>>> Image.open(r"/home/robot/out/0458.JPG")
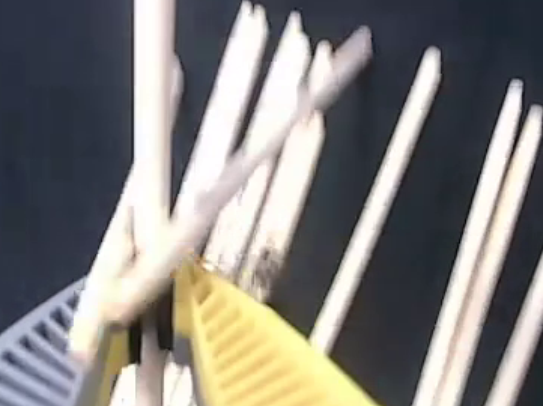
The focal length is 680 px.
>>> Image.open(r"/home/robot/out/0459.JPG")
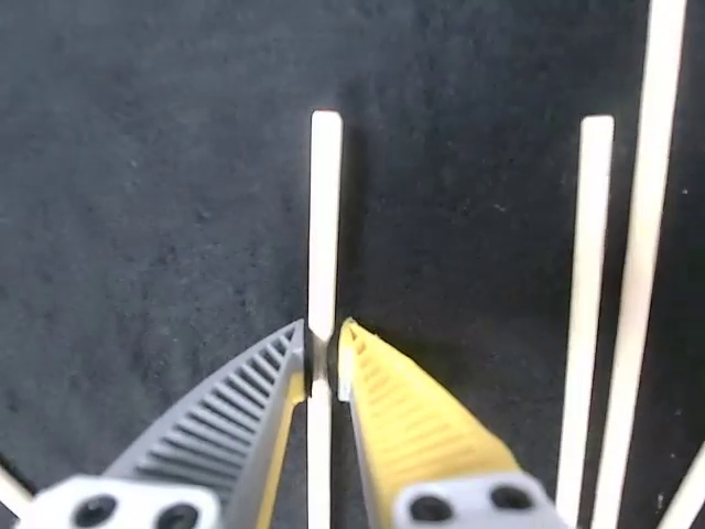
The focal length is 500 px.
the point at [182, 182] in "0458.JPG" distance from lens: 238 mm
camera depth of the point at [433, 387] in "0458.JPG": 215 mm
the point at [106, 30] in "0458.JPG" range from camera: 248 mm
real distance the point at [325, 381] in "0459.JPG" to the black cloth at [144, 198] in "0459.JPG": 60 mm
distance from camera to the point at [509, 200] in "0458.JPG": 228 mm
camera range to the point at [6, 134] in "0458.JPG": 245 mm
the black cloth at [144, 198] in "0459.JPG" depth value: 108 mm
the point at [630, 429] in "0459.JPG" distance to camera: 122 mm
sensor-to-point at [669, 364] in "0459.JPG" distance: 116 mm
